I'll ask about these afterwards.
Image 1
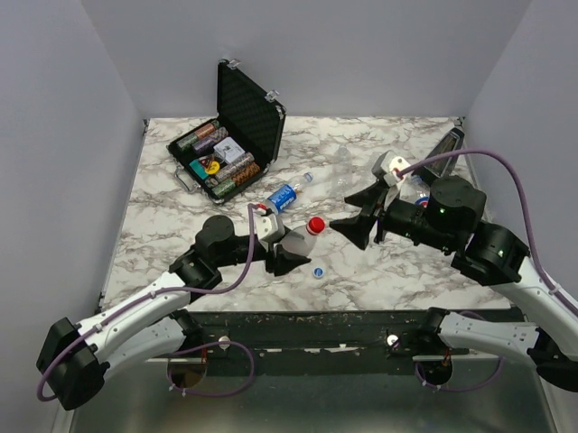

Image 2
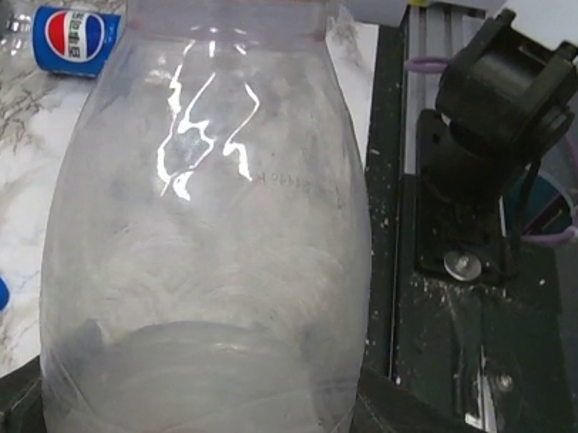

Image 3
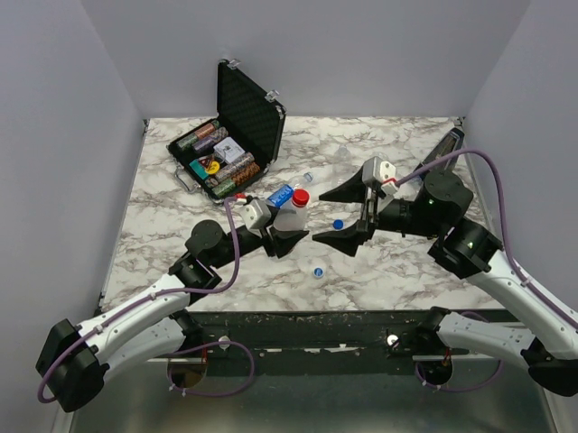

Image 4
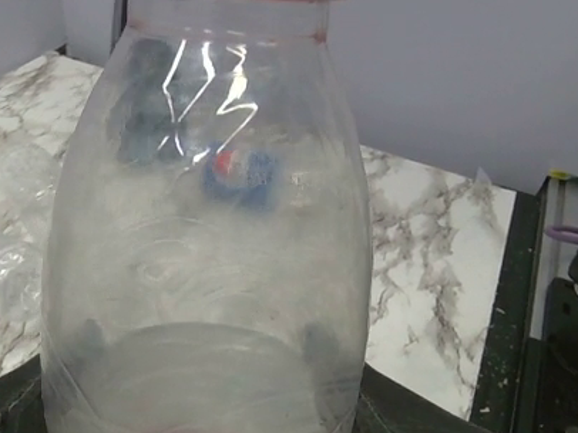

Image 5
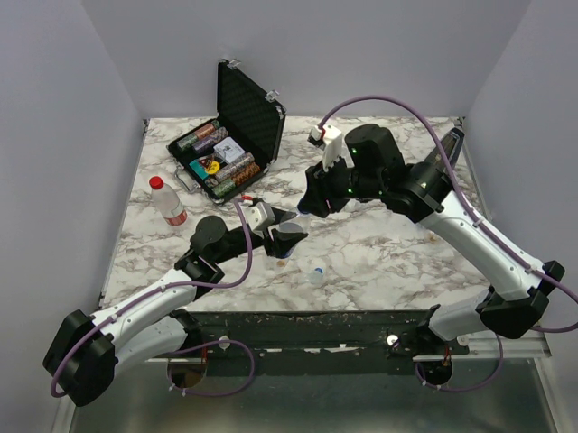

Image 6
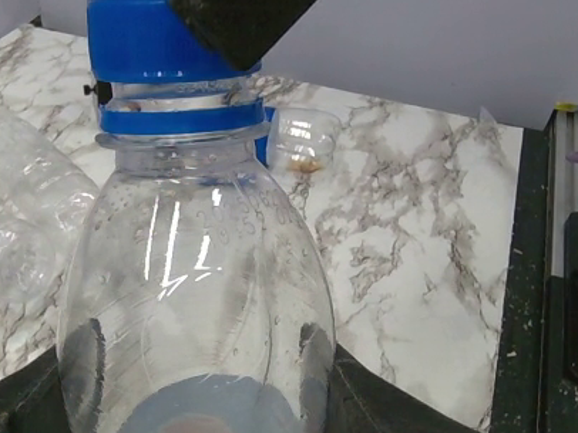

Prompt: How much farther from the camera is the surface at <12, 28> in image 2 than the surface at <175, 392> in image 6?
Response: 16.9 in

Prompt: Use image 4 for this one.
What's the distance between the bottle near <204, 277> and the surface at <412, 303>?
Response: 19.1 in

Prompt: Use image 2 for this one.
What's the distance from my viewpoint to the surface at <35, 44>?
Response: 19.6 in

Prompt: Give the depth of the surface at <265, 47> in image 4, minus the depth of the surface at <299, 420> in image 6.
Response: -1.0 in

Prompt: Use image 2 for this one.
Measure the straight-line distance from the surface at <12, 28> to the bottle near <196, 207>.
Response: 21.3 in

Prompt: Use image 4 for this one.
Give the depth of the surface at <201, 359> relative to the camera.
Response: 2.8 in

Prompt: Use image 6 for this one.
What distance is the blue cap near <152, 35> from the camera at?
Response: 3.4 in

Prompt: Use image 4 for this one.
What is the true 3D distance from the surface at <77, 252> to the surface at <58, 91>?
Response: 30.3 in

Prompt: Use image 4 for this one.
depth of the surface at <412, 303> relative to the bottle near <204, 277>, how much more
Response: 18.2 in

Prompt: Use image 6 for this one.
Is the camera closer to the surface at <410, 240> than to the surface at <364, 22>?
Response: Yes

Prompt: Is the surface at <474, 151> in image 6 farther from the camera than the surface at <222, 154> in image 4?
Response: Yes

